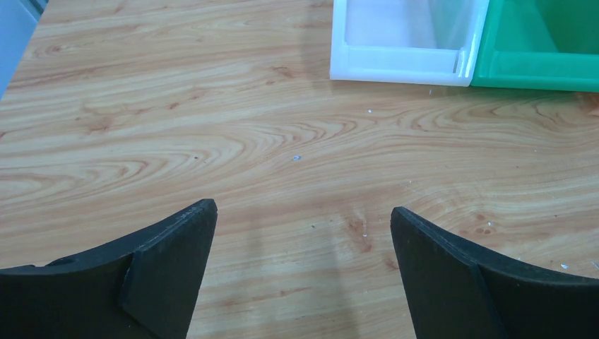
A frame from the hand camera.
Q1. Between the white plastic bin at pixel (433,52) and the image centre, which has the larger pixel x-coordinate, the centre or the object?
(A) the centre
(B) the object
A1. B

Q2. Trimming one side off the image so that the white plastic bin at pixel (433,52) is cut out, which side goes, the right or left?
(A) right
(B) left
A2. A

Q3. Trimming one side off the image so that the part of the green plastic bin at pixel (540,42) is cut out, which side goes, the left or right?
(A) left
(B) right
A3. B

